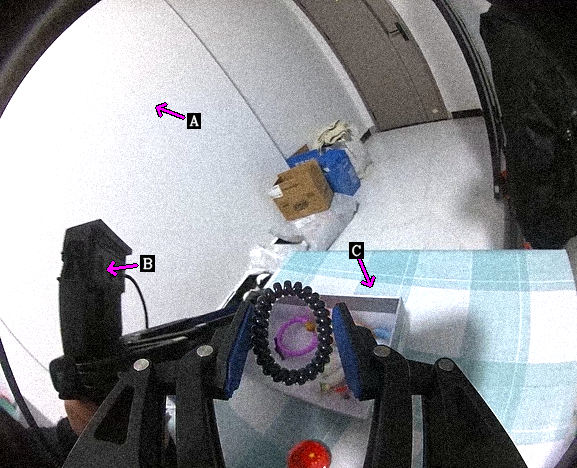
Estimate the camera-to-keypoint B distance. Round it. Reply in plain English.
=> About 12 cm from the camera.
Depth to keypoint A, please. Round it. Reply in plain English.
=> It's roughly 72 cm from the lens.
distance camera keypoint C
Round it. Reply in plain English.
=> Approximately 26 cm.
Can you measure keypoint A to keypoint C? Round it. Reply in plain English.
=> Best guess: 111 cm.
